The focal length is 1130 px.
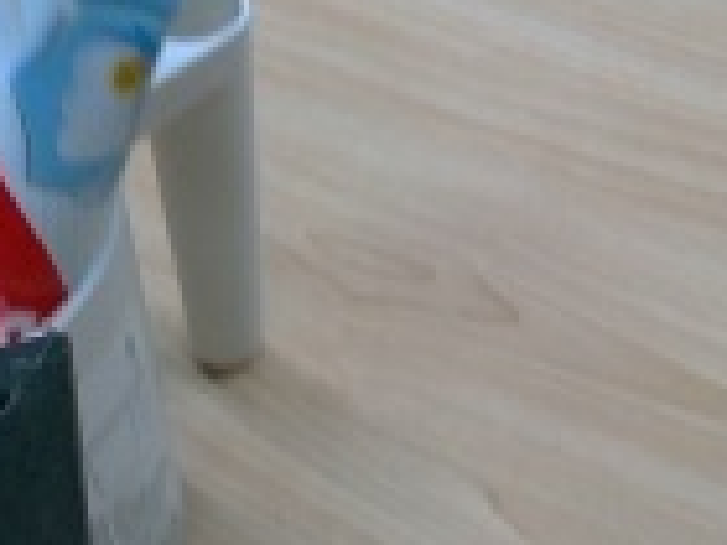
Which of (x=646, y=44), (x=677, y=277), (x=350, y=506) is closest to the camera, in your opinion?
(x=350, y=506)

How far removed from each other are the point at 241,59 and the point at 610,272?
0.420 ft

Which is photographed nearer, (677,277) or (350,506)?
(350,506)

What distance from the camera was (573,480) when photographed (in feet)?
0.828

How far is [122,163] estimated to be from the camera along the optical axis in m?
0.152

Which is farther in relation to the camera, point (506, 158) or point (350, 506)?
point (506, 158)

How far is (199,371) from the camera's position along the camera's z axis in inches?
10.78

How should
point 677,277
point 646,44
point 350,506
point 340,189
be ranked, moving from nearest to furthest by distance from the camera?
point 350,506 → point 677,277 → point 340,189 → point 646,44

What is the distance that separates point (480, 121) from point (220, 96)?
0.457 feet

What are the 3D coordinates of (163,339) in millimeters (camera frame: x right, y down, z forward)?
(-48, 17, 280)

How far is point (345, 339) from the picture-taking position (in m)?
0.280

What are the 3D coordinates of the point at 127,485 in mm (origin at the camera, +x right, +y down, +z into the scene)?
(-40, 37, 197)

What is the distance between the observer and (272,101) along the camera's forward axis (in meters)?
0.342

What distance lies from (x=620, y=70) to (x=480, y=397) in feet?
0.446

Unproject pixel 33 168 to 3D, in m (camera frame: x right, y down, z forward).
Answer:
(-0.041, -0.013, 0.145)

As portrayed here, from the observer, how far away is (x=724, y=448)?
25.7 centimetres

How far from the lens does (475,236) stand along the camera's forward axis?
304mm

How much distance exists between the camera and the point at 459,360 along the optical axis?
0.276m

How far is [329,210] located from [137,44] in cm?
17.2

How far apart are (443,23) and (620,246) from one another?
108 millimetres

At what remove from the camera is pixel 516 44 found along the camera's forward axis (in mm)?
360

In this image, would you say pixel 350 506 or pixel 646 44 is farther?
pixel 646 44

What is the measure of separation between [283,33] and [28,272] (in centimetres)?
22.2
